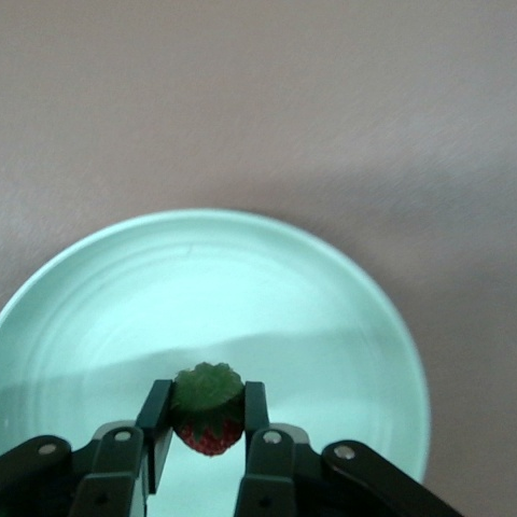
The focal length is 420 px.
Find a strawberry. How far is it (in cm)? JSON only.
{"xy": [207, 404], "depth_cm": 14.8}
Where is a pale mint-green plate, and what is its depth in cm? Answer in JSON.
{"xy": [162, 293], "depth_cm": 19.1}
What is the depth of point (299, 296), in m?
0.191
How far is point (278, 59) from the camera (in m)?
0.187
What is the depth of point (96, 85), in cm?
18.5
